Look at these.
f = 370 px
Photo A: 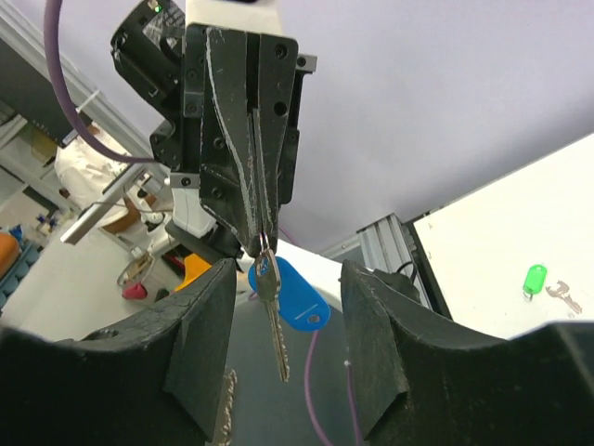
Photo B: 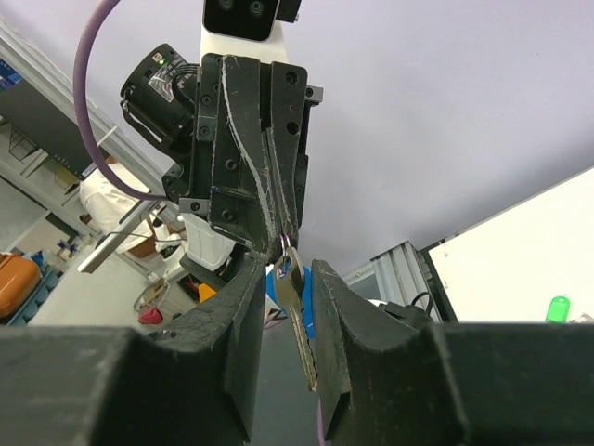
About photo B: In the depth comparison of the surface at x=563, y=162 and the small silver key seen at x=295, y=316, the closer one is the small silver key seen at x=295, y=316.
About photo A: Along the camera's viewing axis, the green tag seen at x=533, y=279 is 52.0 cm out.
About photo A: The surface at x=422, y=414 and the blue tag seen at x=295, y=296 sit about 11.7 cm from each other.
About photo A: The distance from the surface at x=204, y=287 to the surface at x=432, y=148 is 65.9 cm.
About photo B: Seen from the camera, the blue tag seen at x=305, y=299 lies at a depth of 15.0 cm.
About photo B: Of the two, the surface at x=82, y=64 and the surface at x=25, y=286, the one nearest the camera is the surface at x=82, y=64.
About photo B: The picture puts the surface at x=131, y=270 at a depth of 279.4 cm.
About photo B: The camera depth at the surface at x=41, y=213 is 267.1 cm.
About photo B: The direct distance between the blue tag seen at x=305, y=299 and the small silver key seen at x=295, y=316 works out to 0.8 cm.
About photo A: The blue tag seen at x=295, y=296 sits 17.7 cm from the camera.
